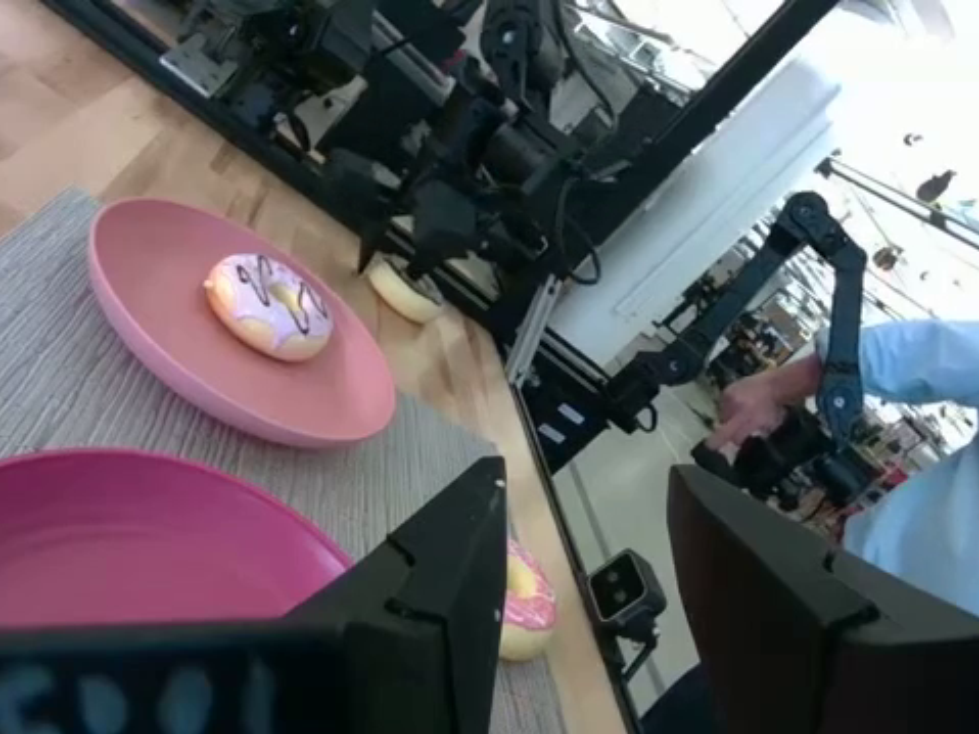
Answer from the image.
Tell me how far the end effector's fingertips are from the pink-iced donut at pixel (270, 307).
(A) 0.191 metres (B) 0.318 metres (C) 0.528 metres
(B) 0.318 metres
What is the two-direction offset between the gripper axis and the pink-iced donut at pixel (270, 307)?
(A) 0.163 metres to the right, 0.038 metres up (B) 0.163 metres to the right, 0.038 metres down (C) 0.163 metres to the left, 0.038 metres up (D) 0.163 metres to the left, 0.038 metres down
(D) 0.163 metres to the left, 0.038 metres down
